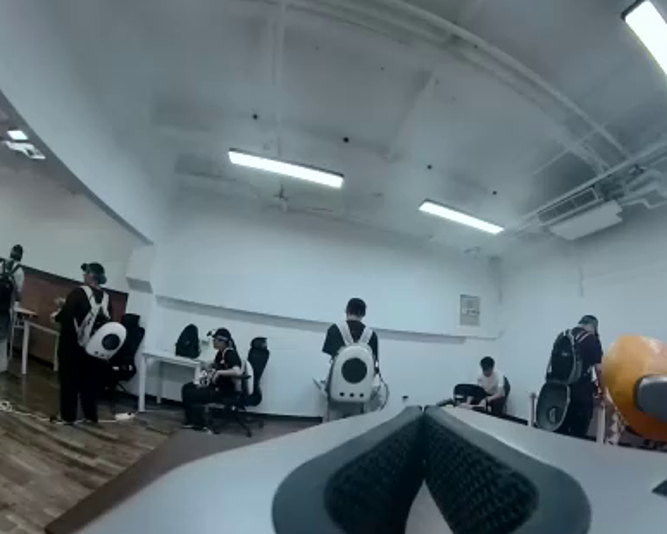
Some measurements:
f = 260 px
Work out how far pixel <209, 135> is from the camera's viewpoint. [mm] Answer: 3585 mm.
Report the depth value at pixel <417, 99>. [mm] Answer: Approximately 2413 mm.
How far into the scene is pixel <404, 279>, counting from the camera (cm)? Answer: Its depth is about 460.3 cm.
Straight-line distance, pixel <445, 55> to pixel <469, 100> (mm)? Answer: roughly 584 mm
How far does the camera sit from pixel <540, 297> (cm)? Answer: Estimated at 355.5 cm.
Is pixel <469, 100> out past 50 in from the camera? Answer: Yes.
